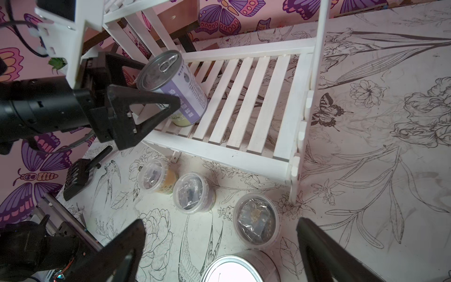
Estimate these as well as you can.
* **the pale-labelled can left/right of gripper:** left
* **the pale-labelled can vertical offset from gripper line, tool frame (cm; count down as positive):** -4
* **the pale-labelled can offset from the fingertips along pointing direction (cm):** 16
